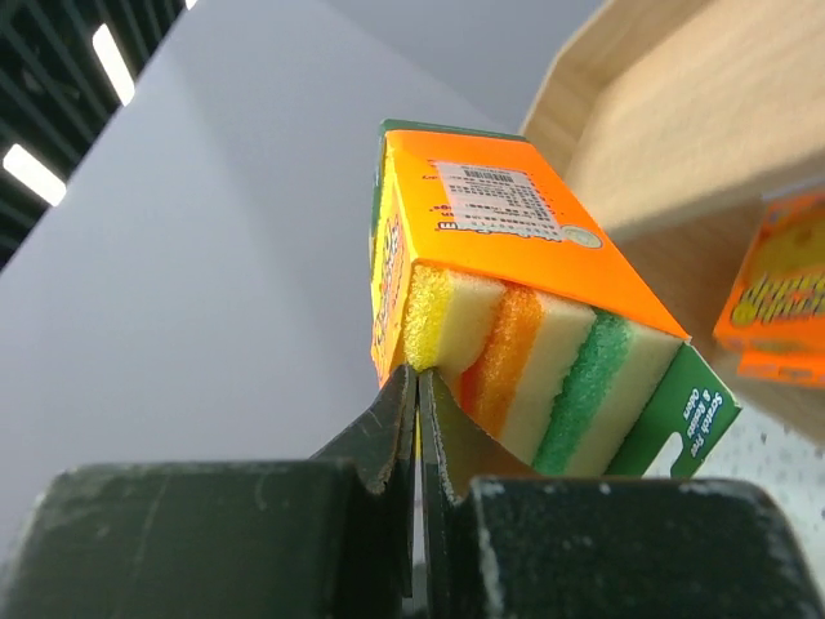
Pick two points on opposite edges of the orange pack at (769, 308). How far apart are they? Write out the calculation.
Real size ≈ 15.4 cm
Edge pixels: (769, 205), (769, 378)
Apparent size = 378 − 205 = 173 px
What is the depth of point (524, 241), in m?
0.15
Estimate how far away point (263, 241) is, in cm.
75.7
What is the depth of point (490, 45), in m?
0.81
